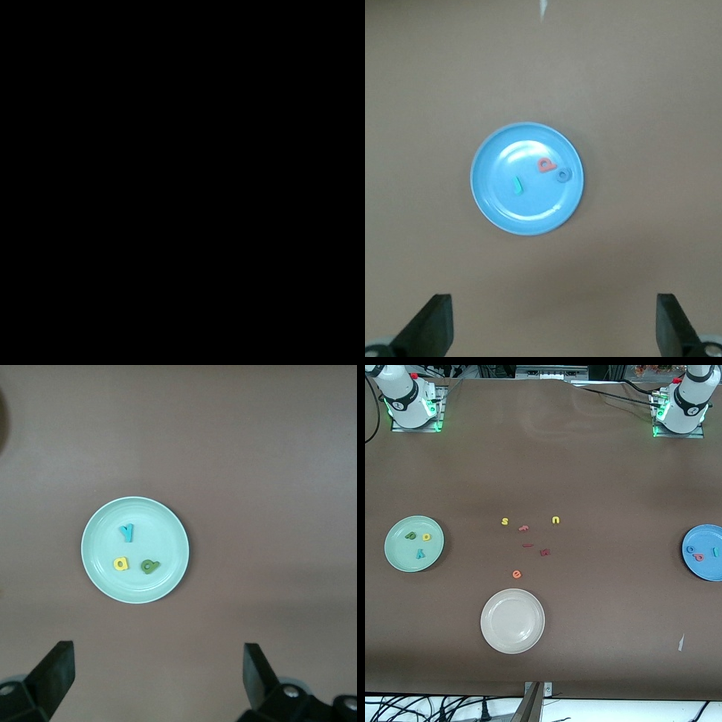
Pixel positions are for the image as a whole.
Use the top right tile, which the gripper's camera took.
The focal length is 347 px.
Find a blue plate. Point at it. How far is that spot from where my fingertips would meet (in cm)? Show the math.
Where the fingertips would meet: at (556, 301), depth ≈ 16.4 cm
Blue plate: at (503, 211), depth ≈ 62.3 cm
Ahead = object depth − fingertip depth = 62.3 − 16.4 = 45.9 cm
Right of the fingertips ≈ -12.2 cm
Down from the fingertips ≈ 1.2 cm
Total distance = √(ahead² + right² + down²) = √(45.9² + (-12.2)² + 1.2²) = 47.5 cm
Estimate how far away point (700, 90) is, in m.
0.634
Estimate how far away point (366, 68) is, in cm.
61.6
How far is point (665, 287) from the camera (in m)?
0.648
